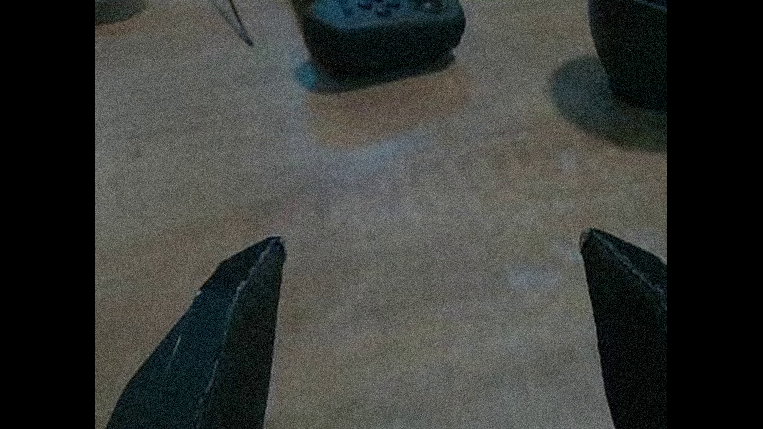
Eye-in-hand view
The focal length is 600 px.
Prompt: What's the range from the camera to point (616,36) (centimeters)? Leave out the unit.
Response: 30.3

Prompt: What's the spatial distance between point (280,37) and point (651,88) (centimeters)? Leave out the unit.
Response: 22.5

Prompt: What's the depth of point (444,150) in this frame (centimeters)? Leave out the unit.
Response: 30.8

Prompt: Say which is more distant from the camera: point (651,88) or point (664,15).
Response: point (651,88)

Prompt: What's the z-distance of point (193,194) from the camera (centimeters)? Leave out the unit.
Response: 28.3

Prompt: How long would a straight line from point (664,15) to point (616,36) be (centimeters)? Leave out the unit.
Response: 3.1

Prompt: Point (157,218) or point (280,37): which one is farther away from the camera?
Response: point (280,37)

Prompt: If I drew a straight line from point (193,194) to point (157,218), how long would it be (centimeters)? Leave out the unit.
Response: 1.9

